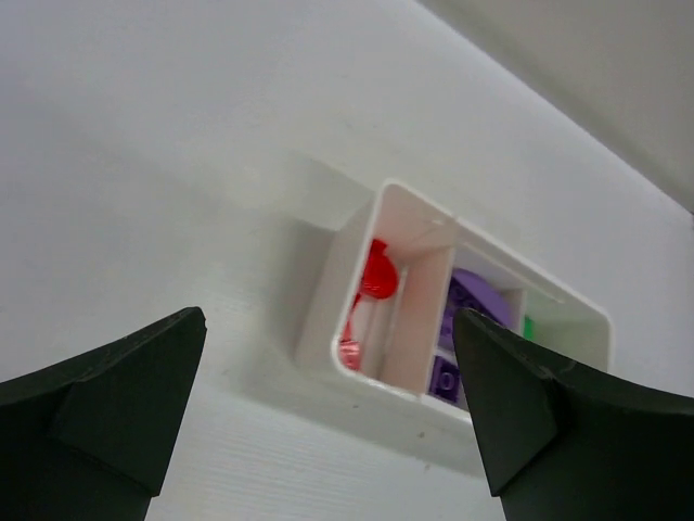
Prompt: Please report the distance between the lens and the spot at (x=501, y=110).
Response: 544 mm

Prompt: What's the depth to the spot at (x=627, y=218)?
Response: 643 mm

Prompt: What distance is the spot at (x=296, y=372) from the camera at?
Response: 324 mm

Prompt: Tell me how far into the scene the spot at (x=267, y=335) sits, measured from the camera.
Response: 320 mm

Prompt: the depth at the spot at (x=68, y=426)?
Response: 75 mm

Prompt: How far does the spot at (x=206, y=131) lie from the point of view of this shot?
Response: 336 mm

